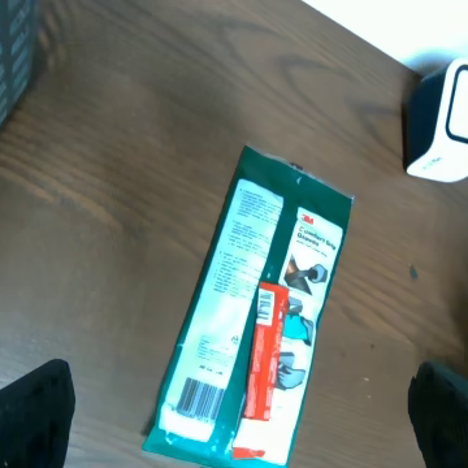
Input: If the white barcode label at (x=202, y=395) were nudged slightly leftward in the image, would it get farther sideways from the green pack at (x=285, y=215)?
Output: Yes
Input: If a finger tracing straight across the picture must touch the green pack at (x=285, y=215) before the white barcode label at (x=202, y=395), does it start from the right or left?
Output: Right
Input: Printing this photo line by line beginning at the top, would the red packet at (x=271, y=306) start printing earlier than the white barcode label at (x=202, y=395)?
Output: Yes
